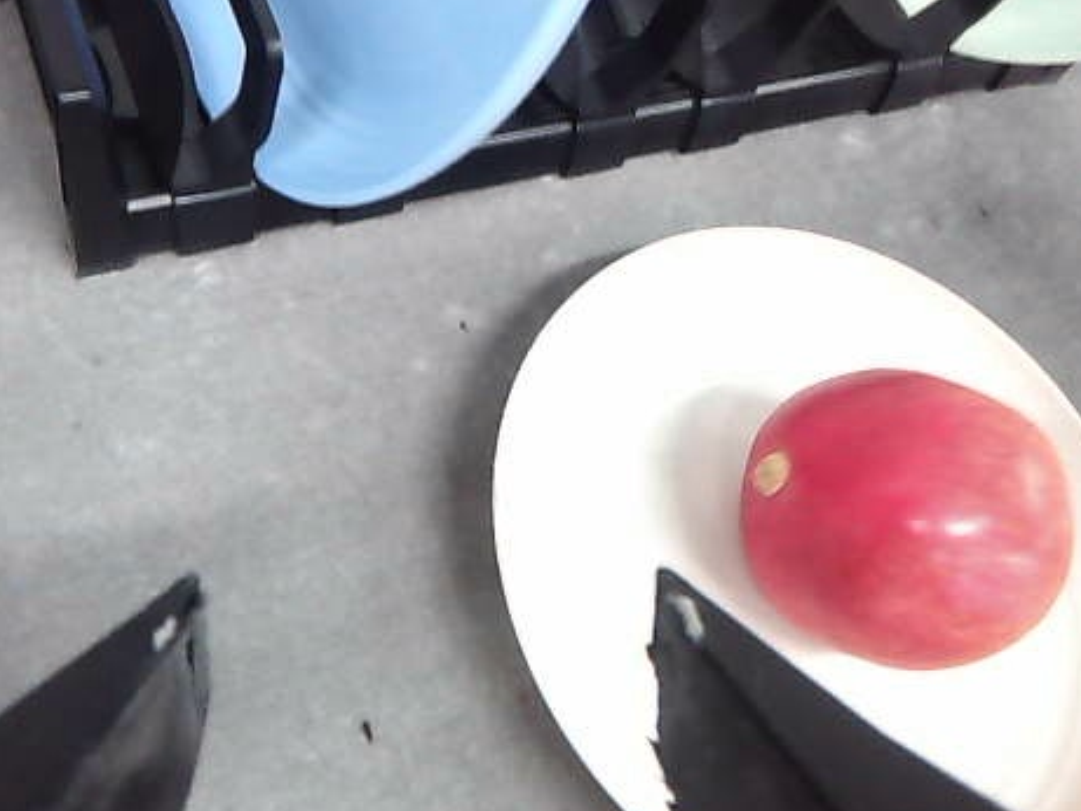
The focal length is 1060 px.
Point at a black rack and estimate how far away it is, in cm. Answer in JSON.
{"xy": [742, 12], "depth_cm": 40.8}
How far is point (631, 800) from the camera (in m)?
0.261
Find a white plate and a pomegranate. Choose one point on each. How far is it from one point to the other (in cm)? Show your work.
White plate: pixel (643, 392), depth ≈ 33.1 cm
Pomegranate: pixel (903, 502), depth ≈ 25.4 cm
Difference across the image ≈ 5.2 cm
Depth difference = 33.1 − 25.4 = 7.7 cm
Total distance = √(difference across the image² + depth difference²) = √(5.2² + 7.7²) = 9.3 cm
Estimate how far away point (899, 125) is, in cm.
42.2
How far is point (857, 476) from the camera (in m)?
0.263
